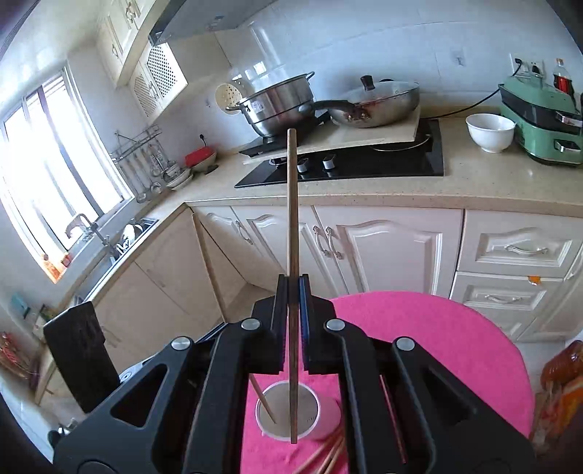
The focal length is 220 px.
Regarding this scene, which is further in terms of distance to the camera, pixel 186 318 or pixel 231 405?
pixel 186 318

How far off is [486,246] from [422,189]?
0.23 m

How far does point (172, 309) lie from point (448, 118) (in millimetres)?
1604

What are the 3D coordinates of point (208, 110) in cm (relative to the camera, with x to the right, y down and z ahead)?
(-60.5, -80.6, 136.7)

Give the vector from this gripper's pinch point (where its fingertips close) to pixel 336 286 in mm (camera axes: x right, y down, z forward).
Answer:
(176, 221, 763)

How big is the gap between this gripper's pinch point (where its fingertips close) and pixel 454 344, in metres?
0.31

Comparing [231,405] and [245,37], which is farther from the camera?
[245,37]

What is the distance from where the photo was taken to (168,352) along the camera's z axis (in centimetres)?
6.1

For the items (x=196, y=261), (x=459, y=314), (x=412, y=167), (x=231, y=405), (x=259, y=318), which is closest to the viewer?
(x=231, y=405)

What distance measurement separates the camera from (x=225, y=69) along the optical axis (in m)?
1.01

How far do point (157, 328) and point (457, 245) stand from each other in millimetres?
1366

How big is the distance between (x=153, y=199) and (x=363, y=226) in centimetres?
148.8

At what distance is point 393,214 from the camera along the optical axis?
50.0 cm

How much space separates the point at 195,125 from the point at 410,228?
169.6 centimetres

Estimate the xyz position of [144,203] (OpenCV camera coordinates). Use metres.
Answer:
(-1.084, -0.151, 1.375)

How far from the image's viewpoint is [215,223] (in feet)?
3.56

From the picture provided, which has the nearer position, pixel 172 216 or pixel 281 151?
pixel 281 151

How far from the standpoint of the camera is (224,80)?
3.672 ft

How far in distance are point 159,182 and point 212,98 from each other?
2.399ft

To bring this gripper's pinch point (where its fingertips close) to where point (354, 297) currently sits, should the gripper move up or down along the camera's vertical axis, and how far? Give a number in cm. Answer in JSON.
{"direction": "down", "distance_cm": 10.2}

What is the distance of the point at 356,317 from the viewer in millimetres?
363

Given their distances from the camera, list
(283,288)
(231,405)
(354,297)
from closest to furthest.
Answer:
(231,405) < (283,288) < (354,297)

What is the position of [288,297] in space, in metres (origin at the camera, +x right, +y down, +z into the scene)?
(-0.003, 0.036, 0.106)

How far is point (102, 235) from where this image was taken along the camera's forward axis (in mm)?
1116

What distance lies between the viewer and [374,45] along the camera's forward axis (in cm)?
63.6

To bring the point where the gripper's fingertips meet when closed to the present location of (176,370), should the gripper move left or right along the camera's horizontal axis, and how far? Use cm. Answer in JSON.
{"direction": "left", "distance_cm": 3.8}

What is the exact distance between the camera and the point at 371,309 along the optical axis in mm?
364
